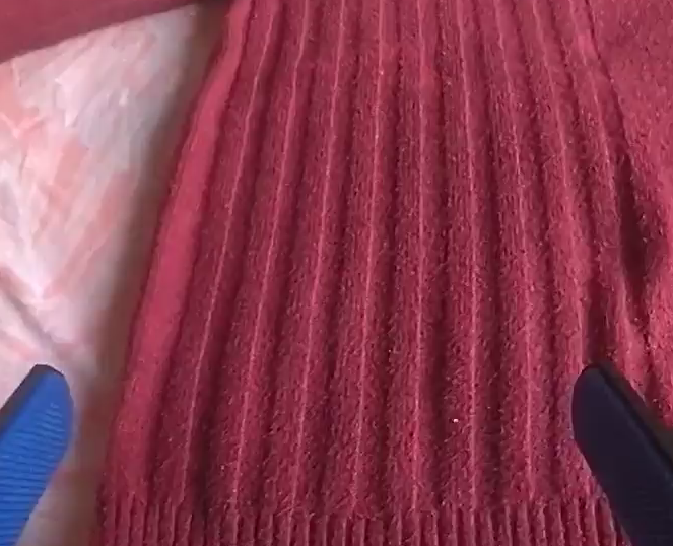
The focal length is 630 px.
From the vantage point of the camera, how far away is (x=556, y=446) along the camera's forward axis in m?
0.233

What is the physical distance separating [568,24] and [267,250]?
224 mm

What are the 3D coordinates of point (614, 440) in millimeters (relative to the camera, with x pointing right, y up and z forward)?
(47, -30, 97)

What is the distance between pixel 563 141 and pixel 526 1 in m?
0.111

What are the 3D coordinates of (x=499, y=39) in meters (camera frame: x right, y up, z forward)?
(0.095, 0.132, 0.331)

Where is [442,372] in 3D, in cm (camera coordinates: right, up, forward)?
(4.3, -4.2, 25.4)

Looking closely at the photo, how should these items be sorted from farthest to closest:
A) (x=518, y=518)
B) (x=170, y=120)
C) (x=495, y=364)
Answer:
(x=170, y=120) → (x=495, y=364) → (x=518, y=518)

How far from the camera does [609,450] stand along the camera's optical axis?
98mm

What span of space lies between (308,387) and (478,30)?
224 mm

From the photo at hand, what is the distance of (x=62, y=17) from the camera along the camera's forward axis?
383 mm

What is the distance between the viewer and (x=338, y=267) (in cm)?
27.9

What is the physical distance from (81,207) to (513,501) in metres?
0.256

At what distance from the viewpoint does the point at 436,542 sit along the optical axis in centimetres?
21.8

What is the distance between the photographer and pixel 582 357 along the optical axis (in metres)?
0.250

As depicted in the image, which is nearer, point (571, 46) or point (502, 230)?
point (502, 230)

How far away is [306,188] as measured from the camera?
0.972 ft

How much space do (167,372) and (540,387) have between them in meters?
0.158

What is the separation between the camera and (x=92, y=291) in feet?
0.963

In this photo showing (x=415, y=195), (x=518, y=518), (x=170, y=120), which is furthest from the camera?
(x=170, y=120)

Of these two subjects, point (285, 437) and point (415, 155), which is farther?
point (415, 155)

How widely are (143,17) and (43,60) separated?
77 mm

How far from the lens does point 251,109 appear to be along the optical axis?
32.2 centimetres
